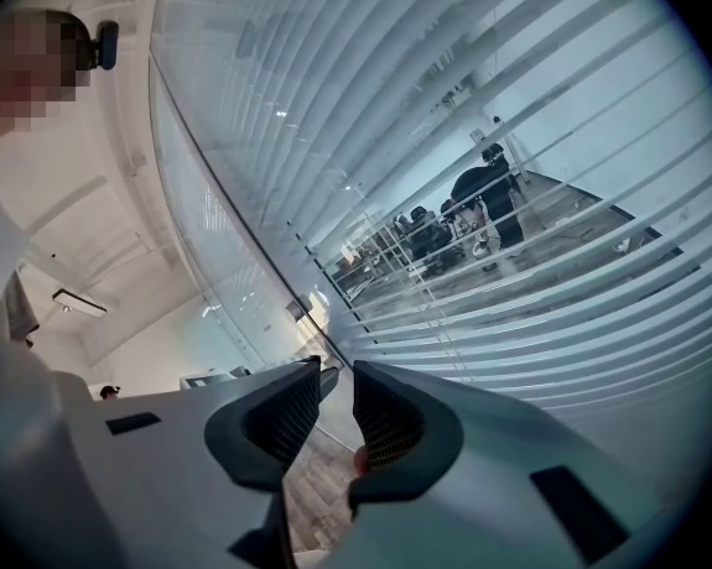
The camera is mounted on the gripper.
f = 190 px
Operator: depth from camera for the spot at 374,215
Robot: 151 millimetres
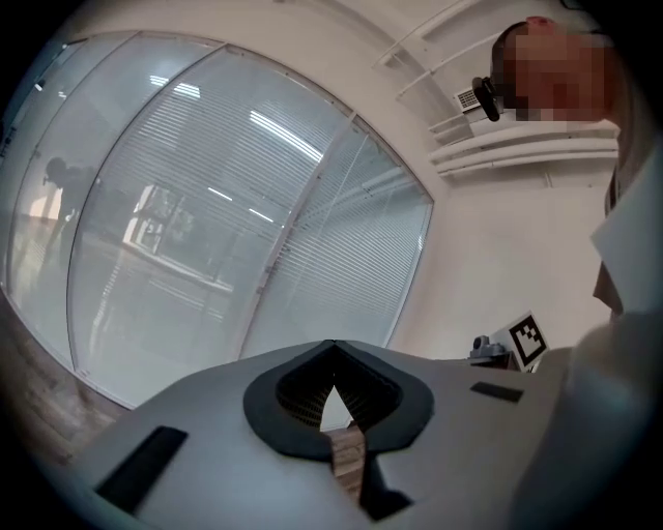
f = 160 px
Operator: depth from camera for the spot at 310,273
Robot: 839 millimetres
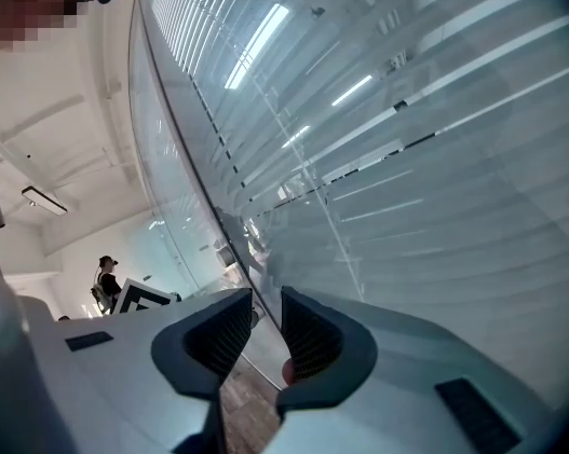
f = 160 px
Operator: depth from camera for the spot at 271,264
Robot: 240 millimetres
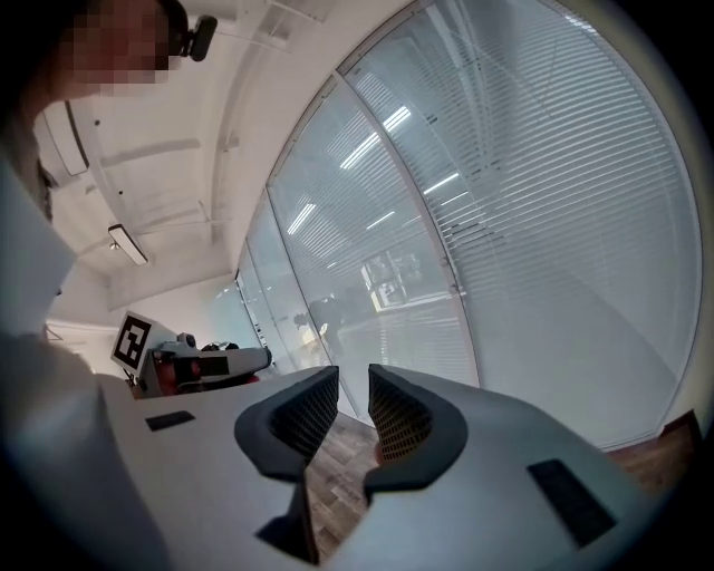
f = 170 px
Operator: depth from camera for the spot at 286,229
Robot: 1275 millimetres
